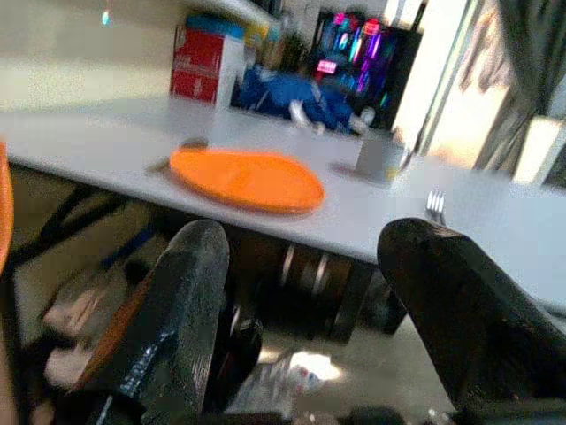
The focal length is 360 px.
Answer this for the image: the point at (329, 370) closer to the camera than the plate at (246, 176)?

no

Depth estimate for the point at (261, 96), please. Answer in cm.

112.7 cm

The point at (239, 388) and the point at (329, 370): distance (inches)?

12.8 in

